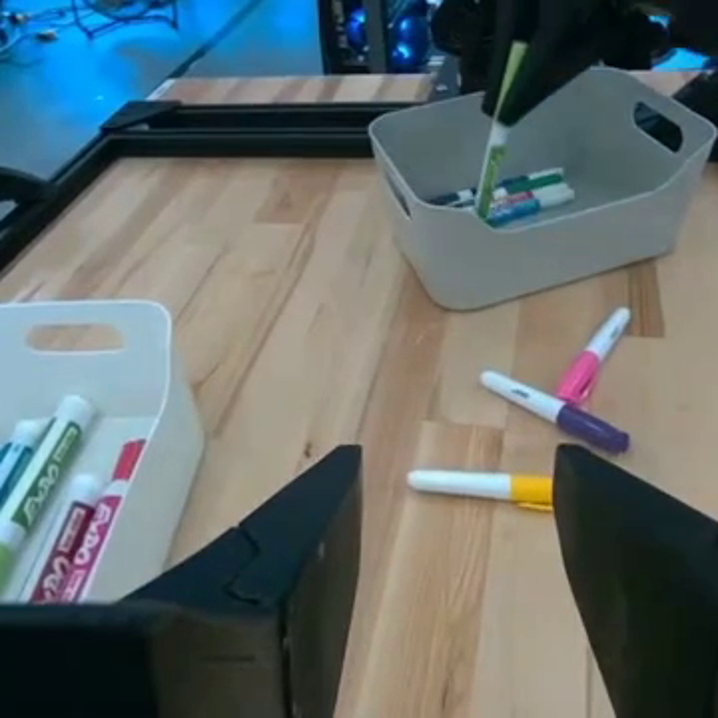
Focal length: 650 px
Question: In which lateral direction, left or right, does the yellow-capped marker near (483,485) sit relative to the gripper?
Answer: Should be right.

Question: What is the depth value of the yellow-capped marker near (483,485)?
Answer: Maybe 31.4cm.

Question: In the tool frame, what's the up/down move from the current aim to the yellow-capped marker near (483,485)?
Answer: I'd say 10.6cm down.

